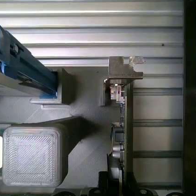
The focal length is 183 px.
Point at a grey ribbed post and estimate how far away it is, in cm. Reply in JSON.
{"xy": [33, 154], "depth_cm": 8.2}
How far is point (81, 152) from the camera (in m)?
0.22
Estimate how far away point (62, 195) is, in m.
0.10
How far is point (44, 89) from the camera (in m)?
0.17
